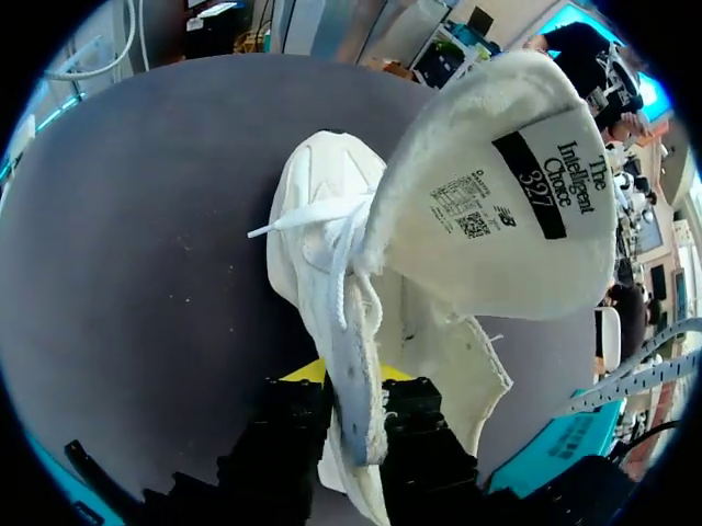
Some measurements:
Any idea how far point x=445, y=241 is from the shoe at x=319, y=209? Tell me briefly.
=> About 5.4 cm, straight-line.
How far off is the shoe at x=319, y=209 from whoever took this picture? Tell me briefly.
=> 9.8 cm or so.
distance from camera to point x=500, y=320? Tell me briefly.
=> Depth: 22.5 cm.
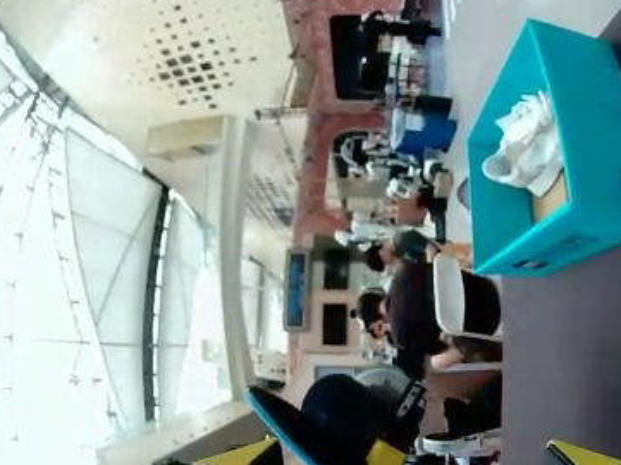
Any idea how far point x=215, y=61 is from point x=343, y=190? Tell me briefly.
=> About 382.1 cm, straight-line.
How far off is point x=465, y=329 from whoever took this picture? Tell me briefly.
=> 158.8 cm or so.
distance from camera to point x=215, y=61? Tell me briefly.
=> Depth: 664.1 cm.
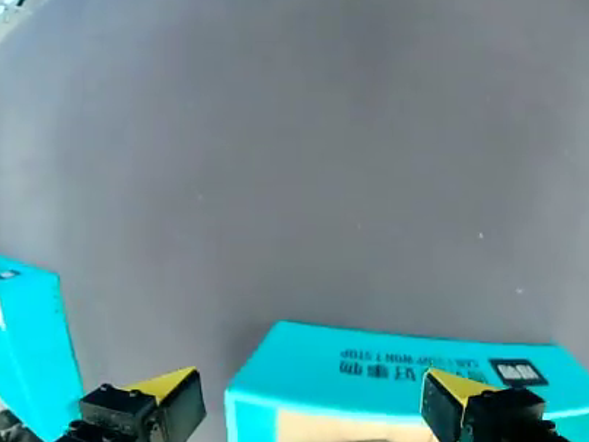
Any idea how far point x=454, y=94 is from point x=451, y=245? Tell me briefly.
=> About 16.2 cm, straight-line.
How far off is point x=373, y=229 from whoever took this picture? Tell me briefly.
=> 30.5 cm or so.
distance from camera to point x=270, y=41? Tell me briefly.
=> Depth: 31.5 cm.
